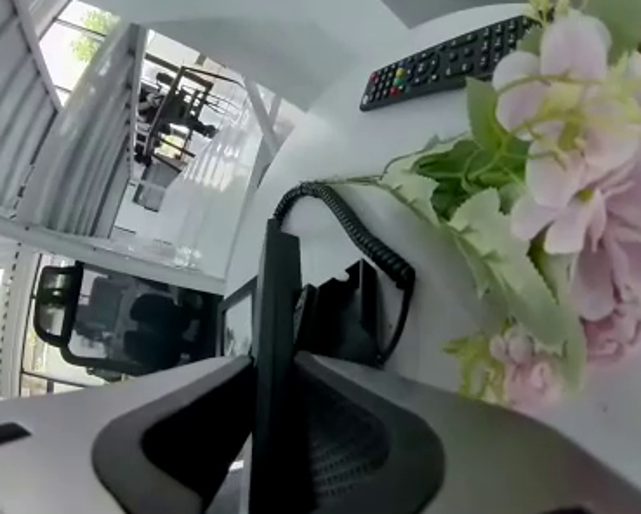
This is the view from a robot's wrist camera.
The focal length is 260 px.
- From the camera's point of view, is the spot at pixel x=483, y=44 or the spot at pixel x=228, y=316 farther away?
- the spot at pixel x=228, y=316
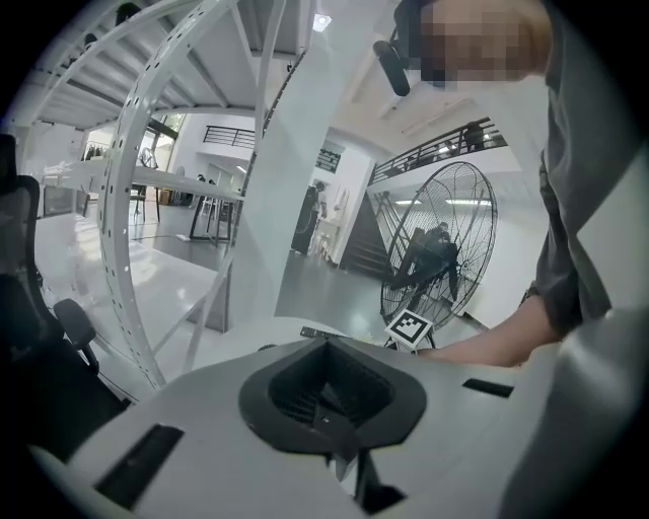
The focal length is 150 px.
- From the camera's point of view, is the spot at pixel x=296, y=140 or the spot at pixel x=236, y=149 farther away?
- the spot at pixel x=236, y=149
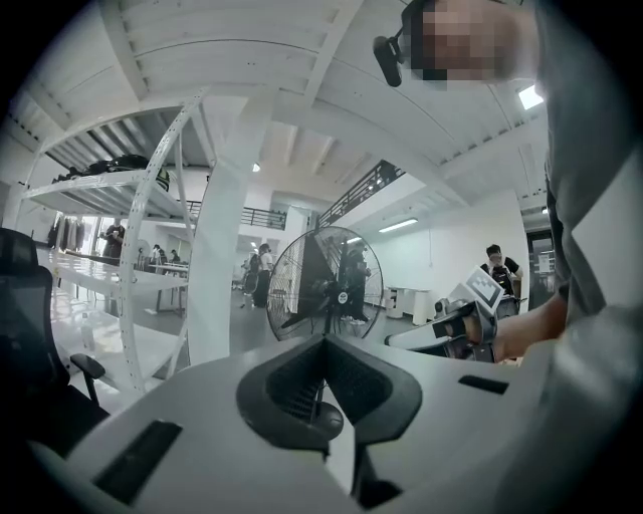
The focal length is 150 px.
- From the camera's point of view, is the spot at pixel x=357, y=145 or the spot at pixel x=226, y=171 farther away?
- the spot at pixel x=357, y=145
